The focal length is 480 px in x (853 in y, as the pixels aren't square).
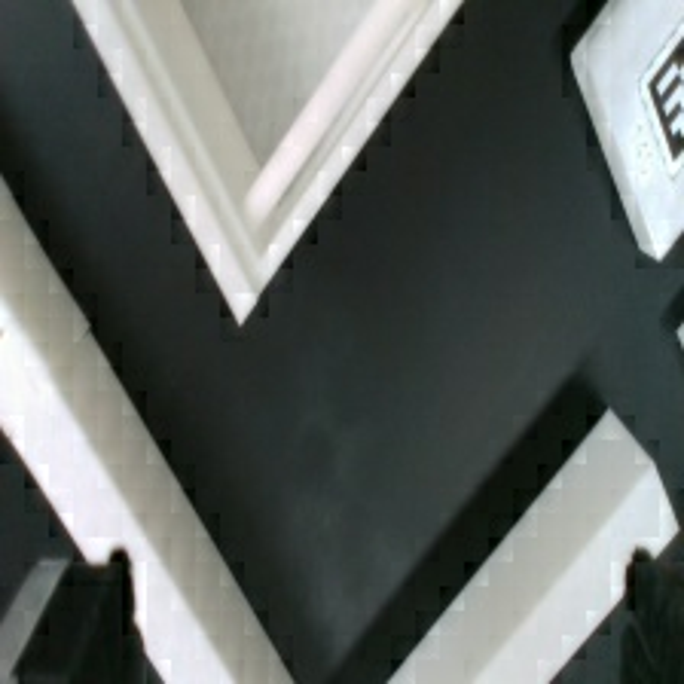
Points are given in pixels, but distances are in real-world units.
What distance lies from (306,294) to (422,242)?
47 mm

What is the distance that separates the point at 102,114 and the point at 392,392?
12.6cm

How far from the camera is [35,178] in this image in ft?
0.594

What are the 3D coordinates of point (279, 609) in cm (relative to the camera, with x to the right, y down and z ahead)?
(-3.0, 6.8, 21.5)

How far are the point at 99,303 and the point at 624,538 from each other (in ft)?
0.679

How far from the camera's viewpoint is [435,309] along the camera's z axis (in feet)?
0.639

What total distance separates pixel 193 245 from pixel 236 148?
1.52 inches

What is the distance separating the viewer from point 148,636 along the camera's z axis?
0.594 feet

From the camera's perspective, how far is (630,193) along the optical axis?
180 millimetres

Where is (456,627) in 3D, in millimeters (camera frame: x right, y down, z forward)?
(47, 70, 208)

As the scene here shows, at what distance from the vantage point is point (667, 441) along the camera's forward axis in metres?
0.209

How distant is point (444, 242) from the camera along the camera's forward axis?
7.50 inches

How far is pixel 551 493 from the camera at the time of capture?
0.205m

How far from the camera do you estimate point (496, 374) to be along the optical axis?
20.0 centimetres

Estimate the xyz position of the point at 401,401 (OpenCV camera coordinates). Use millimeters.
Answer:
(23, 15, 201)

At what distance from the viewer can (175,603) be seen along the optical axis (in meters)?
0.180

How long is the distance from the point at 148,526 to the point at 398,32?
5.19 inches

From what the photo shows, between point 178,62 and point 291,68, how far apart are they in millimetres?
49
